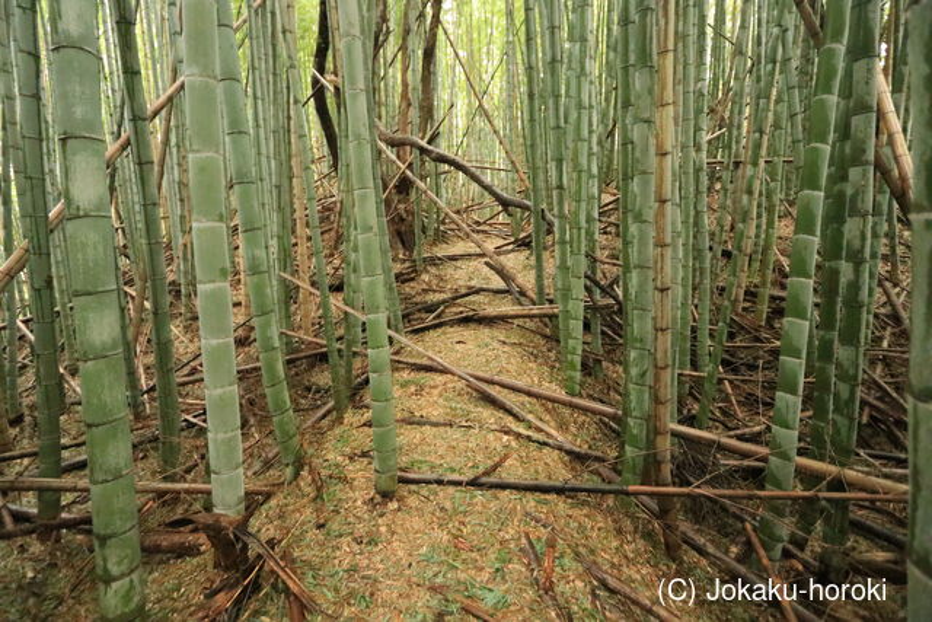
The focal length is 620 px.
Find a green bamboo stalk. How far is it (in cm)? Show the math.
Location: (830, 297)
Edges: (804, 542), (848, 5)
Size in the image = √((848 − 804)² + (542 − 5)²) = 539 px
Physical size ≈ 176.4 cm
Depth = focal length × physical size ÷ size in the image = 620 × 176.4 ÷ 539 = 202.9 cm
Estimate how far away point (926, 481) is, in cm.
94.6
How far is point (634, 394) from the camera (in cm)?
213.2
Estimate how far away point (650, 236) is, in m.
1.954
